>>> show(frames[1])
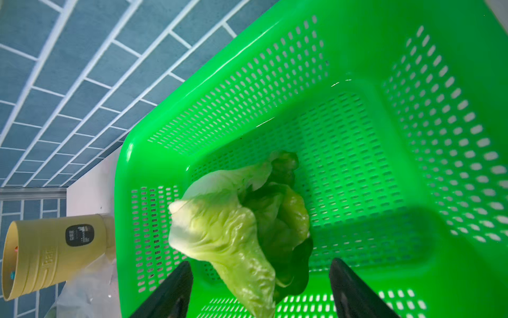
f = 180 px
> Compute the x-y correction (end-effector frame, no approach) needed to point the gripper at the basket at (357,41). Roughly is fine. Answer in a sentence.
The alignment correction needed for the basket at (357,41) in the gripper's own frame is 9 cm to the right and 11 cm up.
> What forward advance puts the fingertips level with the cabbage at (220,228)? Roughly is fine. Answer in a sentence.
The approach-axis offset between the TCP and the cabbage at (220,228) is 5 cm.
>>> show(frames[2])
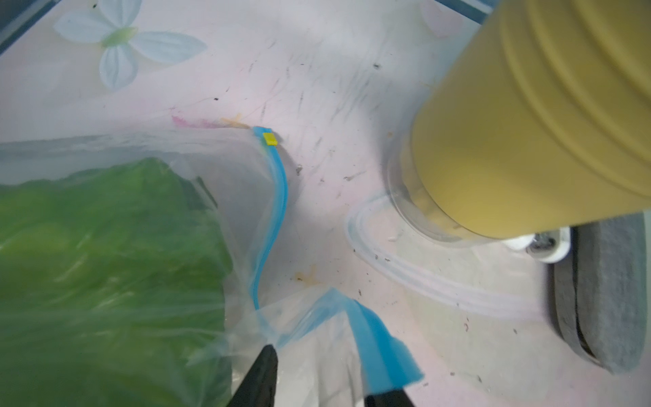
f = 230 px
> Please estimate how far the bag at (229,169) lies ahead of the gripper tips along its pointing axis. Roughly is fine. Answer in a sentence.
Looking down the gripper's axis, the fingertips are behind the bag at (229,169) by 11 cm.
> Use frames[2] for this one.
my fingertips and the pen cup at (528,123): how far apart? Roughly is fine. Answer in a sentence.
Distance from the claw tips to the pen cup at (528,123) is estimated at 11 cm.
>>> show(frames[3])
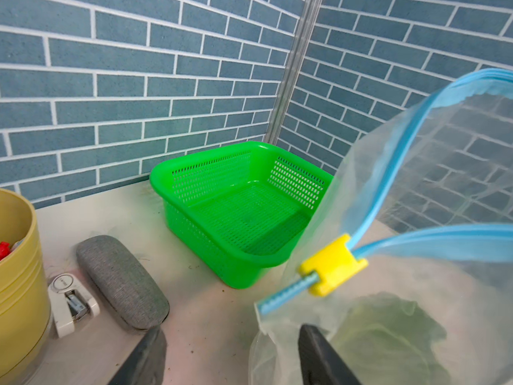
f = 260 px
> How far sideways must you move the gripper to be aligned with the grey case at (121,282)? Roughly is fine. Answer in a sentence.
The side offset from the fingertips to the grey case at (121,282) works out to 13 cm to the left.
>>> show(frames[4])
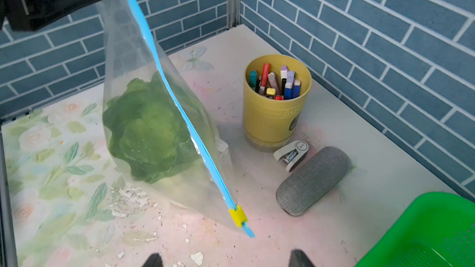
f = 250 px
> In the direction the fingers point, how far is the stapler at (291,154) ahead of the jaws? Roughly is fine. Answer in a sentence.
Along where the gripper points, the separation between its tips and the stapler at (291,154) is 35 cm.
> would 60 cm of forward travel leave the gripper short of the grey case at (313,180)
No
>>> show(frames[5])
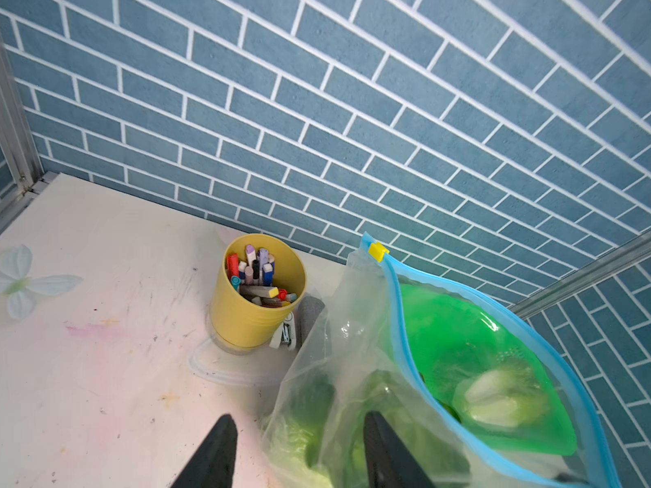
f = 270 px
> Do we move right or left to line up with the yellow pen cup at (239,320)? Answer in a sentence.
Relative to the end effector, the yellow pen cup at (239,320) falls on the left.
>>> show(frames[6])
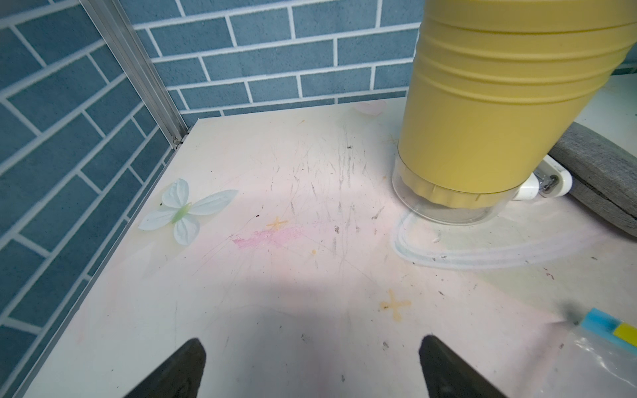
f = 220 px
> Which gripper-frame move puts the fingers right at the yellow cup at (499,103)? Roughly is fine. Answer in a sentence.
In the end effector's own frame, reaching the yellow cup at (499,103) takes a move of 11 cm to the right, 8 cm up and 8 cm forward.
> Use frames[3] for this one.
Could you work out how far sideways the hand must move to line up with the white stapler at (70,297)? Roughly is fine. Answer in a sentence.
Compared with the fingertips, the white stapler at (70,297) sits off to the side by 19 cm to the left.
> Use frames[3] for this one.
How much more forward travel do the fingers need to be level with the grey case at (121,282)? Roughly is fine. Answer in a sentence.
The forward distance from the fingertips along the gripper's pointing direction to the grey case at (121,282) is 17 cm.
